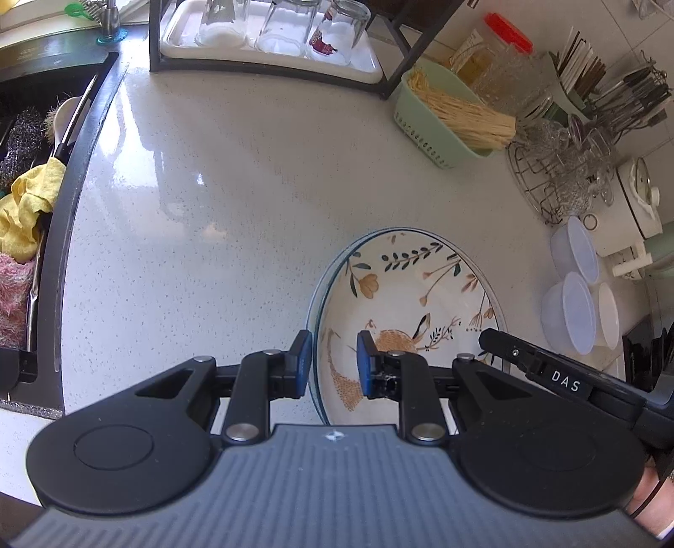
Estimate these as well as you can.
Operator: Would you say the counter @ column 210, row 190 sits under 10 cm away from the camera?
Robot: No.
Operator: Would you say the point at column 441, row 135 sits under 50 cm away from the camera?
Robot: Yes.
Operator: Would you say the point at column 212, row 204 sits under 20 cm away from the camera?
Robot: No.
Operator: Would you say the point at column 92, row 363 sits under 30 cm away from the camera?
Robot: Yes.
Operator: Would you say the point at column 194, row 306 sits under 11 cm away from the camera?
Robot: No.
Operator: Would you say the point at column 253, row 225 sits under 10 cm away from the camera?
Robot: No.
